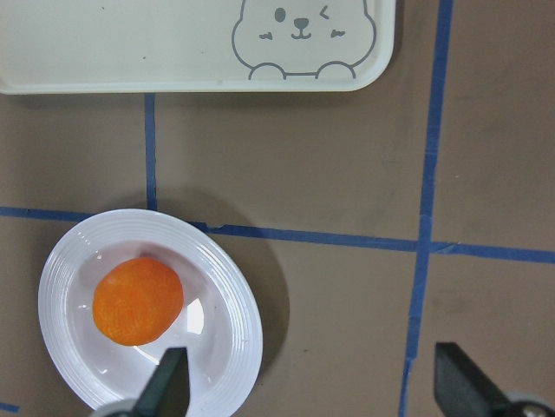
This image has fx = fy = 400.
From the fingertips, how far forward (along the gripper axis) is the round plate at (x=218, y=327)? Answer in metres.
Something like 0.210 m.
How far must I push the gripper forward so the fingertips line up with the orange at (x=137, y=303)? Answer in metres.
Something like 0.162 m.
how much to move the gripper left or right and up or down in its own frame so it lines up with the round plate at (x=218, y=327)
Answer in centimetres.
Aligning the claw with the round plate at (x=218, y=327) in gripper coordinates takes 6.9 cm to the left and 7.7 cm down.
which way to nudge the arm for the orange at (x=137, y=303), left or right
Left, judging by the image.
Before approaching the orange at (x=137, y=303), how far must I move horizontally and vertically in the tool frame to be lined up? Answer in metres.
To center the orange at (x=137, y=303) on the tool axis, the gripper moves 0.127 m to the left and 0.037 m down.
